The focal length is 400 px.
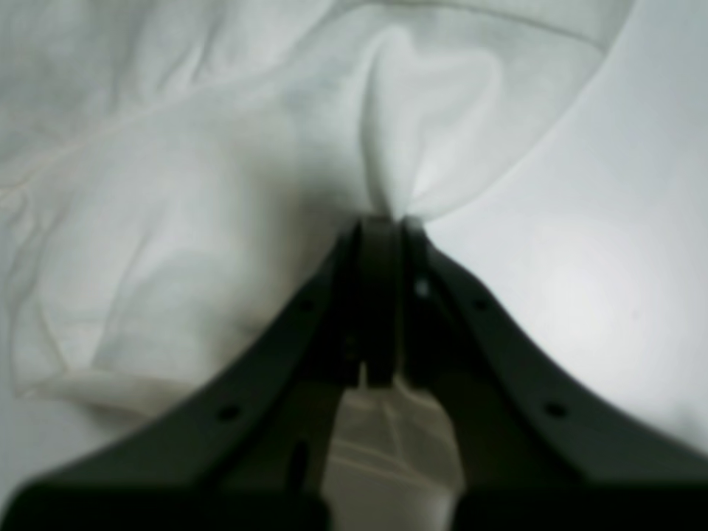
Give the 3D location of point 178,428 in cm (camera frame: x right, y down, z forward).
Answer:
(-2.4, 2.3, 5.9)

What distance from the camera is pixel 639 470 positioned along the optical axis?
0.045 meters

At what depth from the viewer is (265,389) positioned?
0.065 metres

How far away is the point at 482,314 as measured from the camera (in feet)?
0.250

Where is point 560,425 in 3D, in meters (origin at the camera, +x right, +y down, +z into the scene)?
(0.028, 0.022, 0.052)

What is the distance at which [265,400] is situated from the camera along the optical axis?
6.3 centimetres

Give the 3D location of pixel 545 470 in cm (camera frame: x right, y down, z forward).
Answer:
(2.5, 2.7, 5.1)

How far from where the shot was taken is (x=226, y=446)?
54 mm

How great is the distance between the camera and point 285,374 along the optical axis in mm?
68

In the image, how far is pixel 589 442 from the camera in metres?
0.049

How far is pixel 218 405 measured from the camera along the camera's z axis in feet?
0.205

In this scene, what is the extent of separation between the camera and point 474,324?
0.241ft
